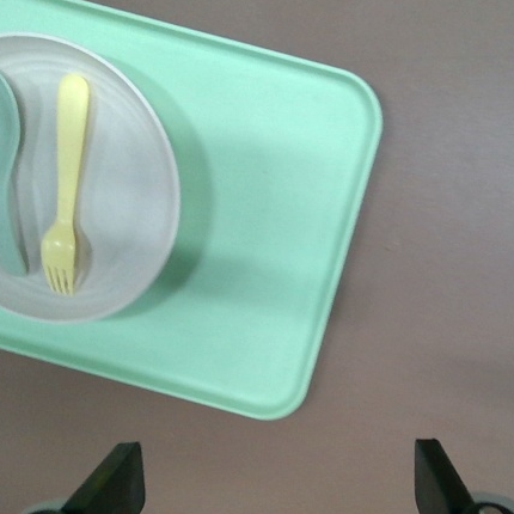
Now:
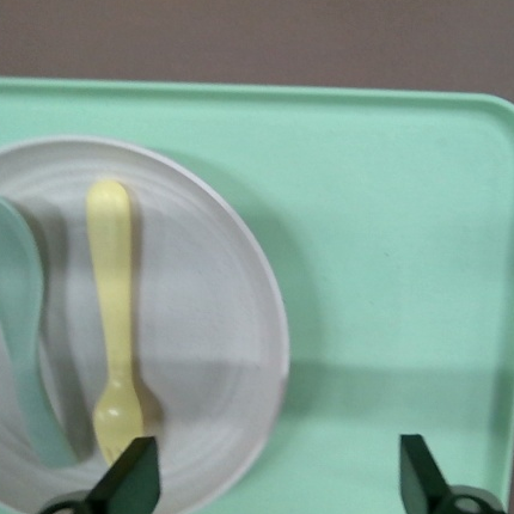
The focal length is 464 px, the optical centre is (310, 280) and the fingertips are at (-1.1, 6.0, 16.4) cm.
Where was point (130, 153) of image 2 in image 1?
[94, 60]
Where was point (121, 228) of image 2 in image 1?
[80, 112]
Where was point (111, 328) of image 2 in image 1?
[63, 182]
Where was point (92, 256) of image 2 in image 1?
[57, 127]
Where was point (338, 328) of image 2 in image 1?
[223, 217]
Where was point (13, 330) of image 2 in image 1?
out of view
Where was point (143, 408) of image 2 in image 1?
[78, 245]
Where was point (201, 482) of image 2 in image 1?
[100, 305]
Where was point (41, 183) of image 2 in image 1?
[27, 66]
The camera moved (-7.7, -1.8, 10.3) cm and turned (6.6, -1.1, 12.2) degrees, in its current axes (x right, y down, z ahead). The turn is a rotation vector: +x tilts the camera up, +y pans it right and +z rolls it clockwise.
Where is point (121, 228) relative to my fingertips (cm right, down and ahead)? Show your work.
In image 1: (80, 112)
Lens distortion: too large to triangulate
Depth by eye ≈ 22.5 cm
Right of the camera = (x - centre x) × depth / focal length = (121 - 310) × 22.5 / 464 = -9.2 cm
Down from the camera = (y - centre y) × depth / focal length = (228 - 280) × 22.5 / 464 = -2.5 cm
From the fingertips = (right, down, depth) - fingertips = (-9.2, -2.5, 22.5) - (-1.1, 6.0, 16.4) = (-8.1, -8.5, 6.1) cm
If I closed now, would that point be between the fingertips? no
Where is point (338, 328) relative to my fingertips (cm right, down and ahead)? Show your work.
In image 1: (223, 217)
Lens distortion: small
Corrected for the turn = (223, 217) rotated by (-6.6, 1.1, -12.2) degrees = (227, 289)
Shift in x = 227 - 338 = -111 px
Pixels from centre = 227 - 310 = -83 px
Depth = (focal length × move right - pixels from centre × move ahead) / shift = (464 × (-7.7) - (-83) × 10.3) / (-111) = (-3572.8 - (-854.9)) / (-111) = -2717.9 / (-111) = 24.5 cm
Right of the camera = (x - centre x) × depth / focal length = (338 - 310) × 24.5 / 464 = 1.5 cm
Down from the camera = (y - centre y) × depth / focal length = (328 - 280) × 24.5 / 464 = 2.5 cm
From the fingertips = (right, down, depth) - fingertips = (1.5, 2.5, 24.5) - (-1.1, 6.0, 16.4) = (2.6, -3.5, 8.1) cm
If I closed now, would that point be between the fingertips? no
